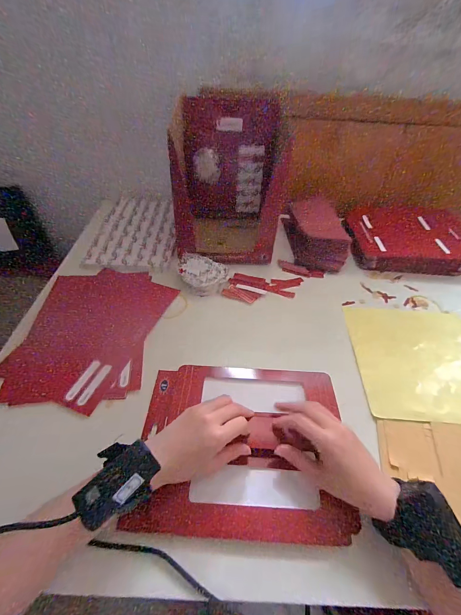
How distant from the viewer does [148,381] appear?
40.8 cm

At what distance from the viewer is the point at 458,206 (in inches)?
24.14

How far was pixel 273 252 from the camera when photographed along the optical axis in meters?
0.636

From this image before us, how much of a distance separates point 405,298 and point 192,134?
55.7 centimetres

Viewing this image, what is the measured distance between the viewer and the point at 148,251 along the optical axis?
23.79 inches

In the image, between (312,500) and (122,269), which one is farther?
(122,269)

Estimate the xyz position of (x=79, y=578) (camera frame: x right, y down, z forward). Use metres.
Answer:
(-0.149, 0.267, 0.269)

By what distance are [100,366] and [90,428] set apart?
90 mm

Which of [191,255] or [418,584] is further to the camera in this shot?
[191,255]

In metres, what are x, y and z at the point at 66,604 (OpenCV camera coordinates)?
(-0.155, 0.279, 0.256)

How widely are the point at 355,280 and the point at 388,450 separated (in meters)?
0.346

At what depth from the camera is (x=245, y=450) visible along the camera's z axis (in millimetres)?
334

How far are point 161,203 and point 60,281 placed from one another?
1.057 ft

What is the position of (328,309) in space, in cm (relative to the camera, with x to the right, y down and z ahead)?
(18.4, 0.4, 52.2)

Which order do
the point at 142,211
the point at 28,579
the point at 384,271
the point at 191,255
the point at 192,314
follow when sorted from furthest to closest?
the point at 142,211 > the point at 384,271 > the point at 191,255 > the point at 192,314 > the point at 28,579

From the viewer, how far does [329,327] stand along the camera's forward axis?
1.622ft

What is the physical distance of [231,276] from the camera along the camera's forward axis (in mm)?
574

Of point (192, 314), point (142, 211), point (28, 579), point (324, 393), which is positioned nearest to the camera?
point (28, 579)

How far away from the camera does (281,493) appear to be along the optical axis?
0.316 metres

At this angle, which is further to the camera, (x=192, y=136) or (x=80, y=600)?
(x=192, y=136)

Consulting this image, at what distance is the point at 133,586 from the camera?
0.938ft

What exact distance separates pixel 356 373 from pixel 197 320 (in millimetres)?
270

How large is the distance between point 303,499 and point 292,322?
272 mm
